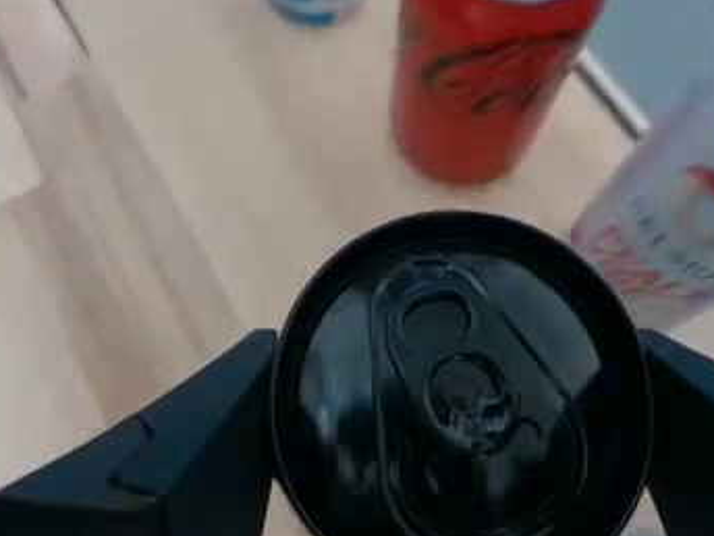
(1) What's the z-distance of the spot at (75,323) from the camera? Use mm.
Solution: 325
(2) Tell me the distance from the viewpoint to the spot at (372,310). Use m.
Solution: 0.096
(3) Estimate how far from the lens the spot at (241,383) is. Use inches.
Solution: 3.4
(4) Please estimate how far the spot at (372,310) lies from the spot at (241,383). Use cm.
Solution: 2.1
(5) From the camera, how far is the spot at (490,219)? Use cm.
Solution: 9.6
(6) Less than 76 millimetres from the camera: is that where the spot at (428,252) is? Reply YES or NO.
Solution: NO
